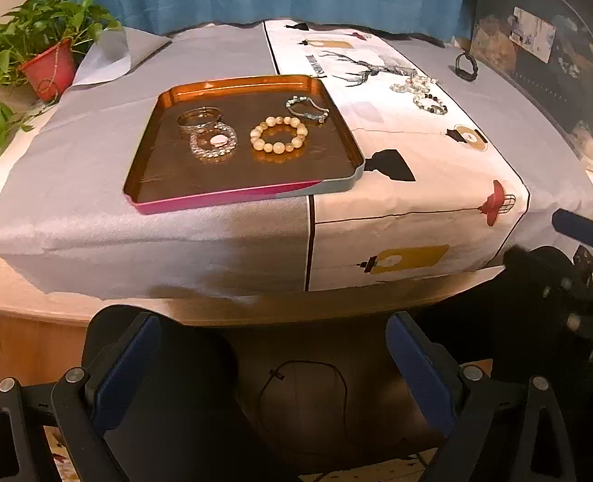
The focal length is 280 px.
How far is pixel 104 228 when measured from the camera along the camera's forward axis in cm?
25.0

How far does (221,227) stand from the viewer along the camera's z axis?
26.7 centimetres

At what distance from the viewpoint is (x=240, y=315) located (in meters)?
0.61

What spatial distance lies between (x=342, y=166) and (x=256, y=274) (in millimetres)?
167

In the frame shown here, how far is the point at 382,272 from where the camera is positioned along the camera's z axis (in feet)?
1.26

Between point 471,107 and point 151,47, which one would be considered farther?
point 151,47

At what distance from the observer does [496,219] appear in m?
0.32

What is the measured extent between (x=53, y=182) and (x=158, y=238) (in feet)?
0.69

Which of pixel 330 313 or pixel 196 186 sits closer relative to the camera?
pixel 196 186

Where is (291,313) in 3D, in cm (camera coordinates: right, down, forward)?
(-1.0, 16.2, 61.6)

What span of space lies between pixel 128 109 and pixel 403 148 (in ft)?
1.41

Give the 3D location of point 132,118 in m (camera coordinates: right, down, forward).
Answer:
(-0.253, -0.192, 0.354)

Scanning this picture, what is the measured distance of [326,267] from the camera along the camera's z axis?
0.35 metres

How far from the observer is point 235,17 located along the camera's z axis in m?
0.57

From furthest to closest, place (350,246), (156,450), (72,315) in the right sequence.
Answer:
(72,315), (350,246), (156,450)

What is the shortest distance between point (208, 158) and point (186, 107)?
14.2 cm

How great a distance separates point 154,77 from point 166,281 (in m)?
0.41

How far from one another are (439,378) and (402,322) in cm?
3.2

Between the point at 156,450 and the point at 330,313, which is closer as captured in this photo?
the point at 156,450

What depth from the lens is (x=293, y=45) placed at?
0.53m

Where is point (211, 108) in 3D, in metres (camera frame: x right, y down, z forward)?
(-0.115, -0.183, 0.347)

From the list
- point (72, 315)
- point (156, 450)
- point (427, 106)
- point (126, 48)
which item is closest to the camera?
point (156, 450)

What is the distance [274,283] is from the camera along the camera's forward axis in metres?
0.38
